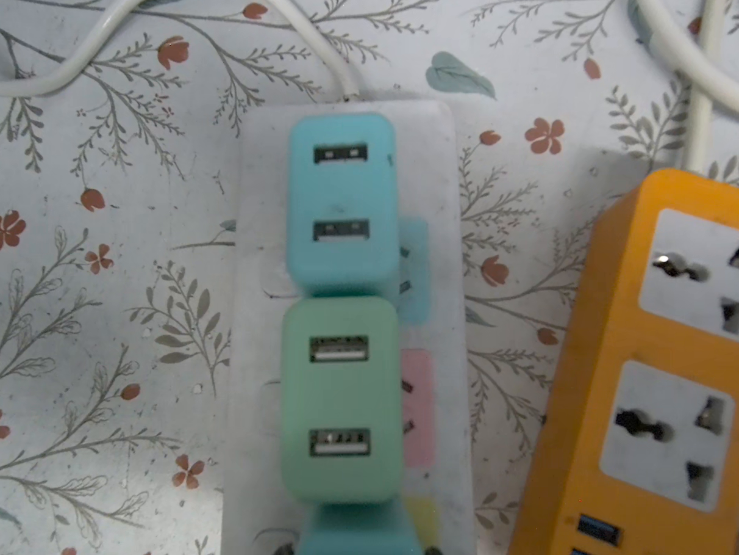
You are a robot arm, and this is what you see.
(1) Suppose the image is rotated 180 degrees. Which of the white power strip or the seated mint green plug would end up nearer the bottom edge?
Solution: The white power strip.
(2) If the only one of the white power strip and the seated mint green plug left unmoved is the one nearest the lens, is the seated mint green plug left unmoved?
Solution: Yes.
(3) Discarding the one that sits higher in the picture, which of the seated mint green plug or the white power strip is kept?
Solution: The seated mint green plug.
